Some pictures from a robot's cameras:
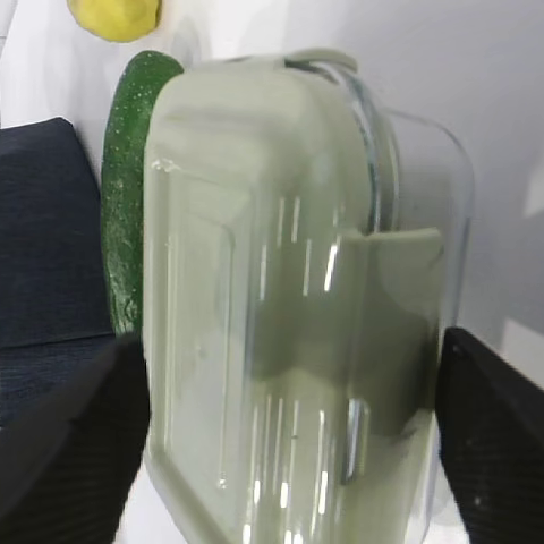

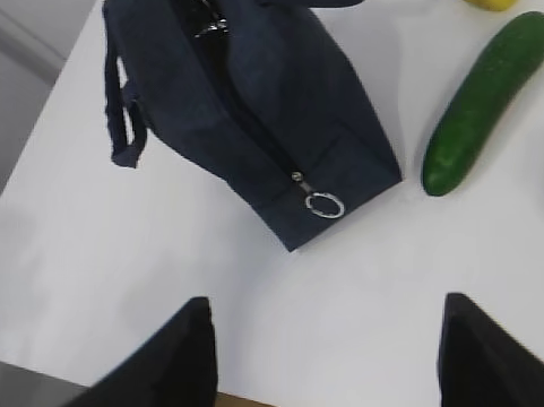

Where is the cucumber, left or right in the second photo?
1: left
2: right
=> 2
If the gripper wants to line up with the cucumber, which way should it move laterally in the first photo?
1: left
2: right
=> 1
